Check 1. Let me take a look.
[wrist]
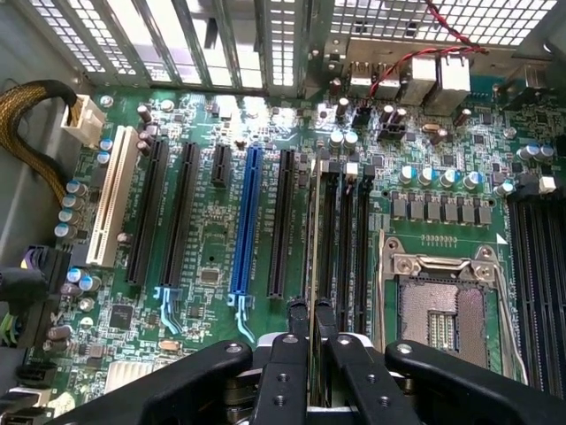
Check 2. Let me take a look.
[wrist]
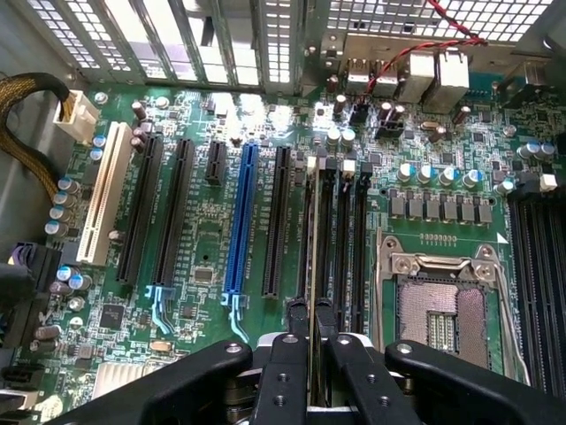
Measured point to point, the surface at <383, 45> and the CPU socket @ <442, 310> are 15.8 centimetres apart.
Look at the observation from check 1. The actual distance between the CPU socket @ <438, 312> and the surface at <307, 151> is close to 12.4 centimetres.
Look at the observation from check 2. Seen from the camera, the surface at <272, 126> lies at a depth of 22.5 centimetres.
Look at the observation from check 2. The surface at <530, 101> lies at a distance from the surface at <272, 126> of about 16.9 centimetres.
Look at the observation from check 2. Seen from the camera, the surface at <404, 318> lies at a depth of 19.0 centimetres.
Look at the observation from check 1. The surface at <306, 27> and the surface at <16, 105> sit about 14.3 centimetres from each other.
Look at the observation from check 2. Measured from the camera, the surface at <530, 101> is 22.4 centimetres away.
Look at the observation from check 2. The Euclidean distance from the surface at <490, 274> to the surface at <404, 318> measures 5.6 centimetres.
